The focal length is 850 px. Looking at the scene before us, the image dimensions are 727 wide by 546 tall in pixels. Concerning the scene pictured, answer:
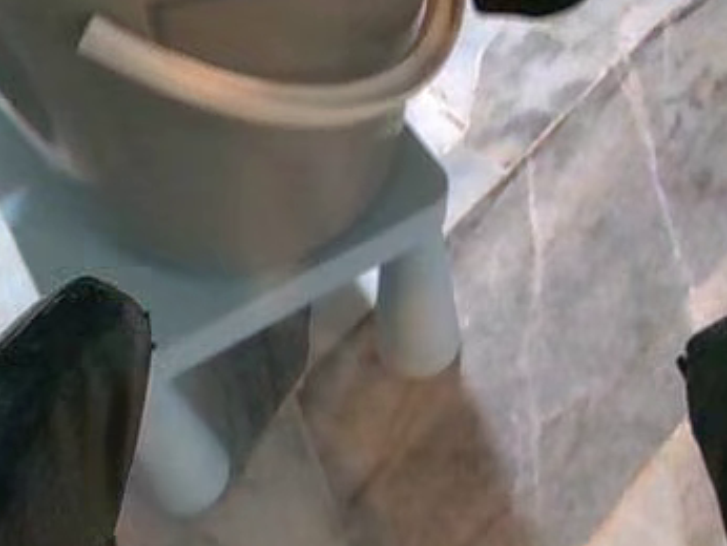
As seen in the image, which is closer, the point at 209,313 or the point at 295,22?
the point at 295,22

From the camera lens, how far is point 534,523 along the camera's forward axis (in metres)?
0.727

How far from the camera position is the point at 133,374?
0.304 ft

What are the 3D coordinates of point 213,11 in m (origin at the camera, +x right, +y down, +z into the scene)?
(-0.053, -0.092, 0.308)

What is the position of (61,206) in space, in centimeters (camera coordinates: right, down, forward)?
(-20.5, -4.4, 58.3)

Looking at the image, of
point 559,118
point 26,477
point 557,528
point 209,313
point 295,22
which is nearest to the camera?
point 26,477

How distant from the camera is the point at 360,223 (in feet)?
1.848

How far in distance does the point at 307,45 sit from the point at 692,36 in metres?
0.748

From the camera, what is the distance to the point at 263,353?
798 mm

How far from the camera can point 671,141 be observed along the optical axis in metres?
0.903

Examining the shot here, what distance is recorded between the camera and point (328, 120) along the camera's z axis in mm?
365

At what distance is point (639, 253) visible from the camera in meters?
0.845

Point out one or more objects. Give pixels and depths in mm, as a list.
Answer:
- bucket [248,85]: 337 mm

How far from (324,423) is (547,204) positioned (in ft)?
1.037

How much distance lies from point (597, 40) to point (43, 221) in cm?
64.7

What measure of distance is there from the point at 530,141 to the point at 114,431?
33.59 inches

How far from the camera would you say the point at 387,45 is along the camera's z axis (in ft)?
1.256

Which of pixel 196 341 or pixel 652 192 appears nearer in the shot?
pixel 196 341
